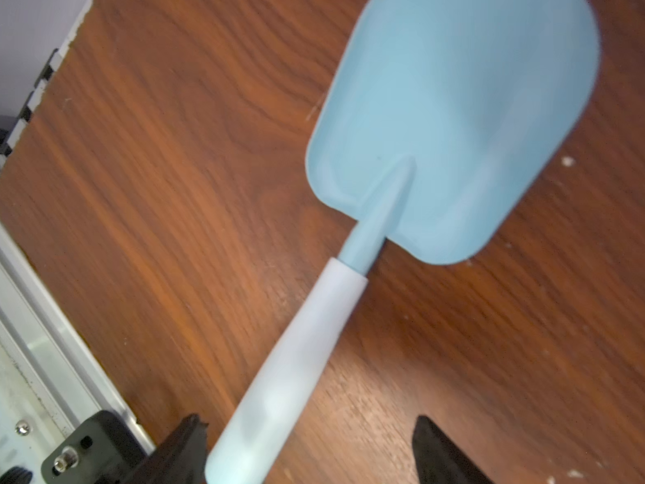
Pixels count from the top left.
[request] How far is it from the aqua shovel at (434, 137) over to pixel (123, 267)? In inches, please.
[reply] Looks like 6.7 inches.
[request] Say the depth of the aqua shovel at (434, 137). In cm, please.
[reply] Its depth is about 11.2 centimeters.
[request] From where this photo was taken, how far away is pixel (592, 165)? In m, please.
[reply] Depth: 0.106 meters.
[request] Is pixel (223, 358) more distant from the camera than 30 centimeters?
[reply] No.
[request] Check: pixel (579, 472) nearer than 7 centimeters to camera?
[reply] No.
